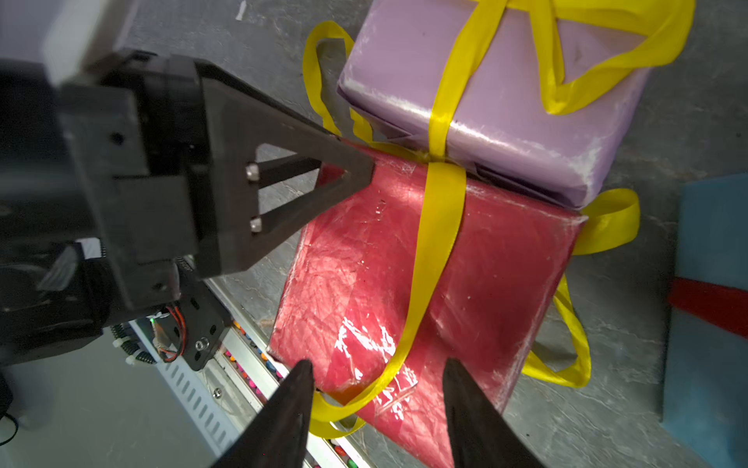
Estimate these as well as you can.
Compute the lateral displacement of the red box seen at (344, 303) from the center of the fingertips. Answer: 19 millimeters to the left
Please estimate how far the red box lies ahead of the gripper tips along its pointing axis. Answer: ~52 millimeters
